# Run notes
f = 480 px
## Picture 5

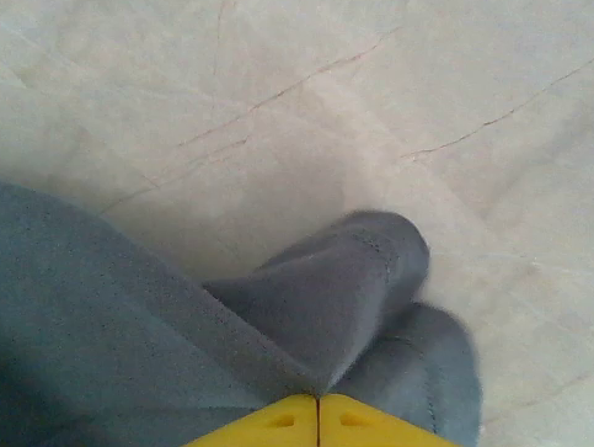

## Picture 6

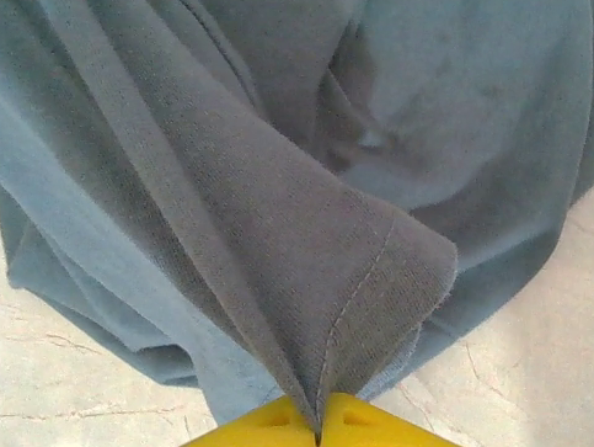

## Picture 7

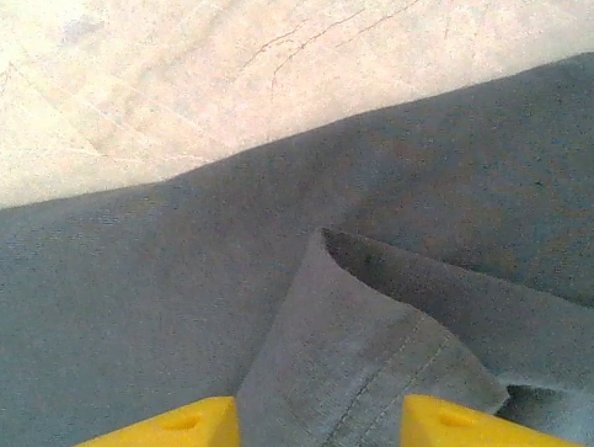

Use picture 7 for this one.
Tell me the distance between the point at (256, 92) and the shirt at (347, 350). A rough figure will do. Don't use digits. seven centimetres
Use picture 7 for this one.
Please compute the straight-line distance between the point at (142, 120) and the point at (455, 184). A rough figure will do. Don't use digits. nine centimetres
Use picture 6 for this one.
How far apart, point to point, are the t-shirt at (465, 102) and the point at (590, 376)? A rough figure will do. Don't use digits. fourteen centimetres
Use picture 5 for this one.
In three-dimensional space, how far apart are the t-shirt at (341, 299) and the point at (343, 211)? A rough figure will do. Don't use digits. three centimetres
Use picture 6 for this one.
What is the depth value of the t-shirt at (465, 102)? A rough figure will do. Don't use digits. twenty-three centimetres
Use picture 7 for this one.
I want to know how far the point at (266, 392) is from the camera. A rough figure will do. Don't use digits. thirteen centimetres
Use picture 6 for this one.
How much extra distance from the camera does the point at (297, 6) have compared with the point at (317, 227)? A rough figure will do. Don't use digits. fourteen centimetres
